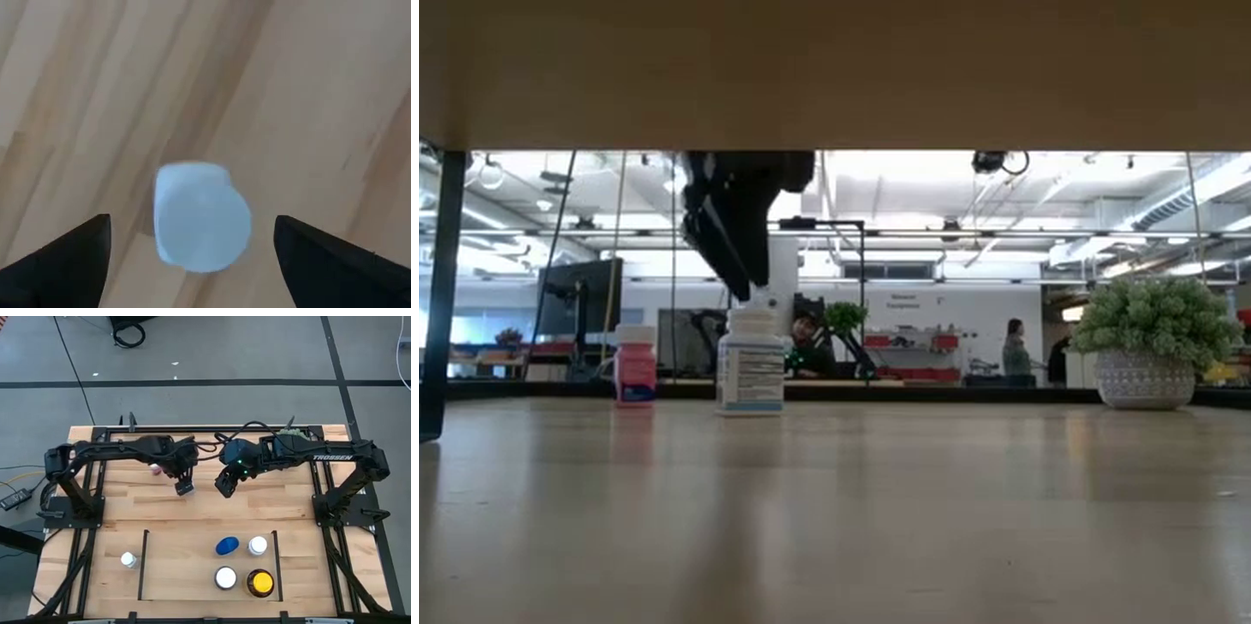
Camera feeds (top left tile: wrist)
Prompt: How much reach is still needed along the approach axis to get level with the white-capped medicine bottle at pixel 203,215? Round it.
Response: 0.02 m

